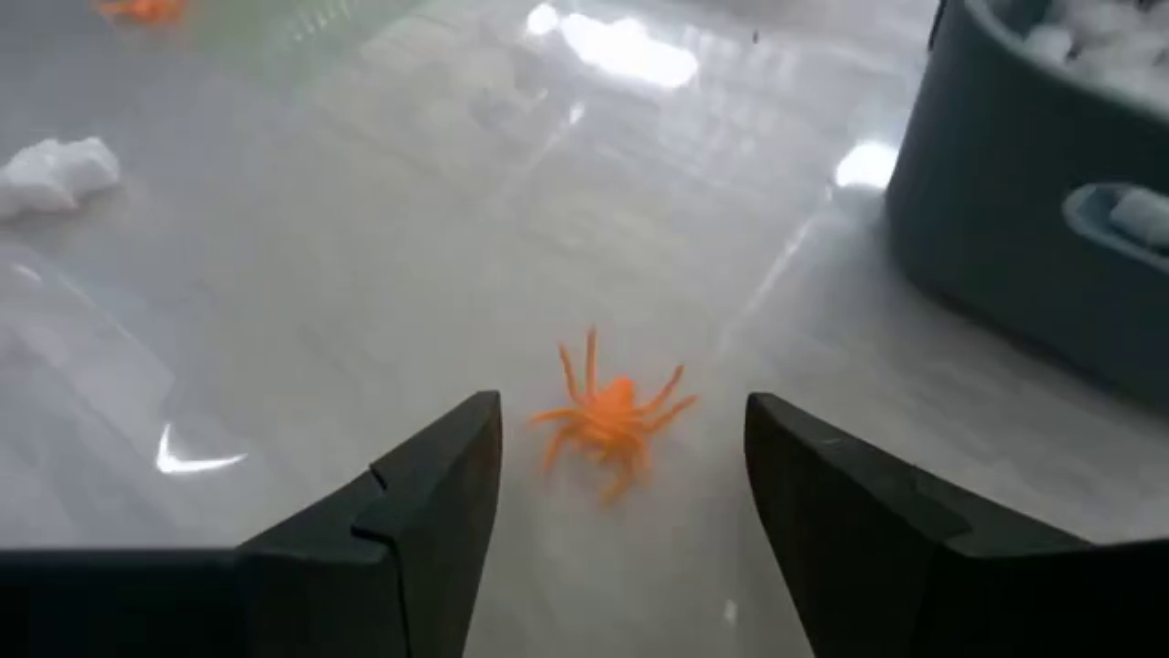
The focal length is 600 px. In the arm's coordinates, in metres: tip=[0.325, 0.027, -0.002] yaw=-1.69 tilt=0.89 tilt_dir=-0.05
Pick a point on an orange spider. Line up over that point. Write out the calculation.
Orange spider: pixel (603, 413)
Going straight down, the gripper lands at: (638, 455)
Gap right in the picture ≈ -0.007 m
Gap up in the picture ≈ 0.009 m
Picture right, in the arm's axes = (cos(yaw), sin(yaw)) = (cos(-1.69), sin(-1.69)) = (-0.119, -0.993)
Picture up, in the arm's axes = (-sin(yaw), cos(yaw)) = (0.993, -0.119)
Move = gap right × picture right + gap up × picture up = -0.007 × (-0.119, -0.993) + 0.009 × (0.993, -0.119) = (0.010, 0.006) m
New position = tip + move = (0.325, 0.027) + (0.010, 0.006) = (0.335, 0.033) m
Distance to move = √(0.010² + 0.006²) = 0.012 m
Lined up before the move (within 0.02 m)? 0.012 < 0.02, so yes
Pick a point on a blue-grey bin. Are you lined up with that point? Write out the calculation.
Blue-grey bin: pixel (1051, 183)
Going straight down, the gripper lands at: (638, 455)
Gap right in the picture ≈ 0.066 m
Gap up in the picture ≈ 0.028 m
Picture right, in the arm's axes = (cos(yaw), sin(yaw)) = (cos(-1.69), sin(-1.69)) = (-0.119, -0.993)
Picture up, in the arm's axes = (-sin(yaw), cos(yaw)) = (0.993, -0.119)
Move = gap right × picture right + gap up × picture up = 0.066 × (-0.119, -0.993) + 0.028 × (0.993, -0.119) = (0.020, -0.069) m
New position = tip + move = (0.325, 0.027) + (0.020, -0.069) = (0.345, -0.042) m
Distance to move = √(0.020² + (-0.069)²) = 0.072 m
Lined up (within 0.02 m)? 0.072 ≥ 0.02, so no
